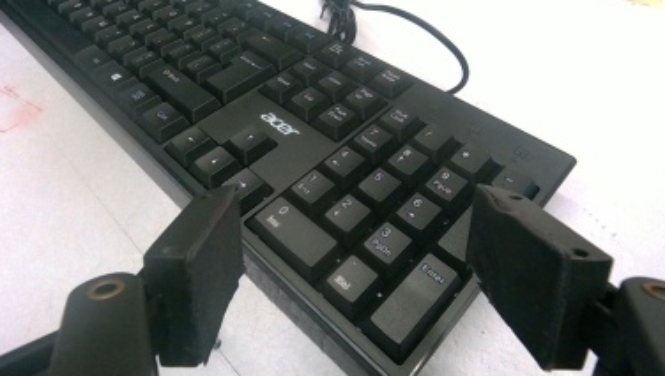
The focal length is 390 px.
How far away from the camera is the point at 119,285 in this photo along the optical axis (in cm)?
6.6

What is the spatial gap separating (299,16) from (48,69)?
174 mm

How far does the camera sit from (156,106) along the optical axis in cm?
18.5

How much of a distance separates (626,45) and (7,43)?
17.06 inches

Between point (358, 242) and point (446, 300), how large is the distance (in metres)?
0.037

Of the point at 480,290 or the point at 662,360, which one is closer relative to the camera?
the point at 662,360

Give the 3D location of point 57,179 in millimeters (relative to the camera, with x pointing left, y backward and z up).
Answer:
(133, -180, 4)

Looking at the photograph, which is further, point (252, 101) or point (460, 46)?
point (460, 46)

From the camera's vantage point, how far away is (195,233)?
7.5 cm

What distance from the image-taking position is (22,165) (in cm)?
18.6

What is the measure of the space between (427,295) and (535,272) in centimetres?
5.4

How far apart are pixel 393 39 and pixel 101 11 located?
0.201 m

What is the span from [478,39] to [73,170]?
264 millimetres

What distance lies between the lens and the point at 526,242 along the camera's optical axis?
0.079m

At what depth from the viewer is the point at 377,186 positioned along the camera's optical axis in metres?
0.154

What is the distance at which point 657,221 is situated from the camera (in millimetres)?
172

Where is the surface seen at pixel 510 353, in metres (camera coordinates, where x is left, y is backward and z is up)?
(-0.060, -0.131, -0.057)

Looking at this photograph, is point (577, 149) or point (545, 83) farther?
point (545, 83)

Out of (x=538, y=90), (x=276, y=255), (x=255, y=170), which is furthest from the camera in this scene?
(x=538, y=90)

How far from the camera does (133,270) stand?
14.8 cm

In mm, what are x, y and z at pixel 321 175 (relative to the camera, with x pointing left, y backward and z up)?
(5, -158, 5)

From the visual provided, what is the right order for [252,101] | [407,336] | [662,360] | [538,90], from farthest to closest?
[538,90] → [252,101] → [407,336] → [662,360]

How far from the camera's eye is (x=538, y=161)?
169 mm
